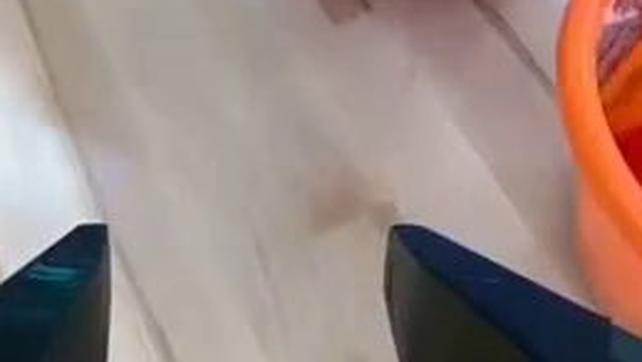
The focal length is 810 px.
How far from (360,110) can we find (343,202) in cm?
4.8

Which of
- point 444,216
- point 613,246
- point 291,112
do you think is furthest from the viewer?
point 291,112

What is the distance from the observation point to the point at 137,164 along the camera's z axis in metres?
0.386

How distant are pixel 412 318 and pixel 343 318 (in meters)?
0.251

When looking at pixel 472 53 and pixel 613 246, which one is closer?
pixel 613 246

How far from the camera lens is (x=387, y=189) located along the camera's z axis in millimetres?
374

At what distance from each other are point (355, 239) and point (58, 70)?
18.1 cm

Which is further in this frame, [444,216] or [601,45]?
[444,216]

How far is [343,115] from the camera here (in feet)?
1.285

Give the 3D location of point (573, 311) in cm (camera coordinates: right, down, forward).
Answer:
(2.4, 1.3, 8.5)

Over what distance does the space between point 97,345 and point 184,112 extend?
0.312 meters

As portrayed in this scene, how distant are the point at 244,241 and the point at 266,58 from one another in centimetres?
9.9

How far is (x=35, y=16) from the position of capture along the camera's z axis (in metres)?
0.429

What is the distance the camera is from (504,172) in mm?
375

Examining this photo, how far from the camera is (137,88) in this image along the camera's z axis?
0.405 m

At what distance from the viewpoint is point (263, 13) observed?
0.420 m

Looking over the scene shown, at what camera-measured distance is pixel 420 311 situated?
0.099 meters

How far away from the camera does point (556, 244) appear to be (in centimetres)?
35.9

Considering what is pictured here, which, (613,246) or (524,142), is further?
(524,142)

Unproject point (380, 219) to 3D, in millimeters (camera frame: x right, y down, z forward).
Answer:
(25, 16, 368)

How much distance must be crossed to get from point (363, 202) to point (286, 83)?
74mm

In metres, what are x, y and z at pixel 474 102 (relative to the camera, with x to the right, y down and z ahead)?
(0.070, -0.037, 0.390)

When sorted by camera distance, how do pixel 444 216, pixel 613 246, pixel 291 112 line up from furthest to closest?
pixel 291 112 → pixel 444 216 → pixel 613 246
